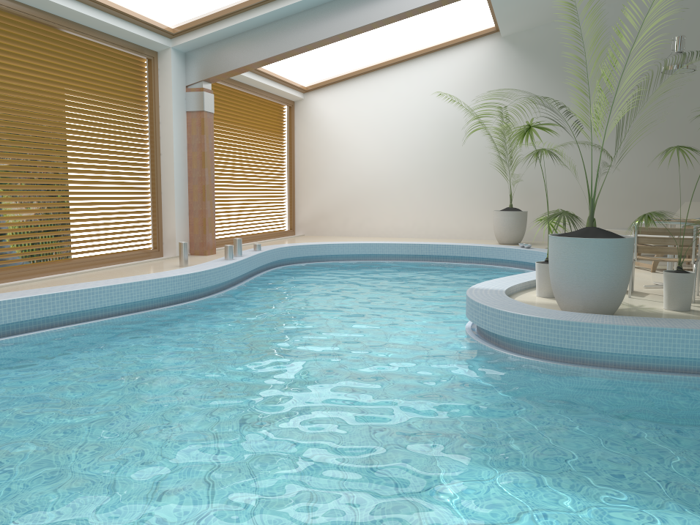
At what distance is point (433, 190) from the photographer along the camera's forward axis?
13896 millimetres

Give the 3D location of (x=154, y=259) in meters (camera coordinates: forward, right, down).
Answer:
(9.21, -2.77, -0.04)

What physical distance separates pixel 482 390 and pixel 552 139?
10.1 m

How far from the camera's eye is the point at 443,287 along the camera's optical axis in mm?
8577

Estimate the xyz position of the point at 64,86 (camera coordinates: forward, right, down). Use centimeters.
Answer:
(813, -355, -219)

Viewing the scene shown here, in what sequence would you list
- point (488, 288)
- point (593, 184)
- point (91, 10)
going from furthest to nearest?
point (593, 184) → point (91, 10) → point (488, 288)

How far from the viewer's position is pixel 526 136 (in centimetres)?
648

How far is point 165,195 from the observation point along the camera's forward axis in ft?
31.9

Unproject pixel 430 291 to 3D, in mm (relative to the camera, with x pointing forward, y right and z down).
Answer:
(8248, 1030, 363)

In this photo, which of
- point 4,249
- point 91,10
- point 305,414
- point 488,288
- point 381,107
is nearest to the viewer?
point 305,414

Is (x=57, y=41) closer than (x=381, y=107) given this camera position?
Yes

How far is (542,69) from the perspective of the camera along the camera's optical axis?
1300 centimetres

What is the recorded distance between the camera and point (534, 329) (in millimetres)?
4806

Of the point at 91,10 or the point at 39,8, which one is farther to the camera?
the point at 91,10

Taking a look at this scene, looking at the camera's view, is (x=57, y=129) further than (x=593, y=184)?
No

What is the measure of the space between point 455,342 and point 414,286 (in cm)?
323

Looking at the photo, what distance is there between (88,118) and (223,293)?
117 inches

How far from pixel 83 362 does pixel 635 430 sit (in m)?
3.70

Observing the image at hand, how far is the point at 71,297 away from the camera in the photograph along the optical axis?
599 centimetres

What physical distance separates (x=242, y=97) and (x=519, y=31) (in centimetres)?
570

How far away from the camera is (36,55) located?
7.65 meters

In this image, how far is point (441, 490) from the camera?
2.72 metres

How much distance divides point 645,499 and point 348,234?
476 inches
